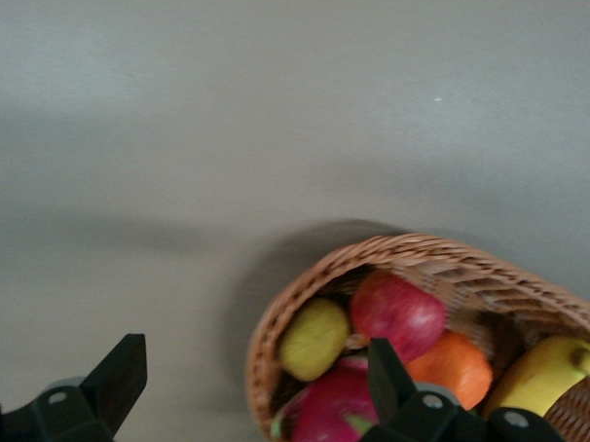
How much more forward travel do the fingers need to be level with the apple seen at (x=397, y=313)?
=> about 11.7 cm
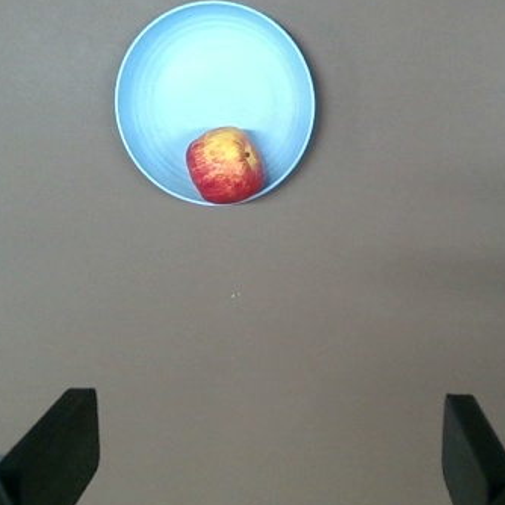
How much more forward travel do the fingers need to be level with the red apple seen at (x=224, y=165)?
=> about 38.0 cm
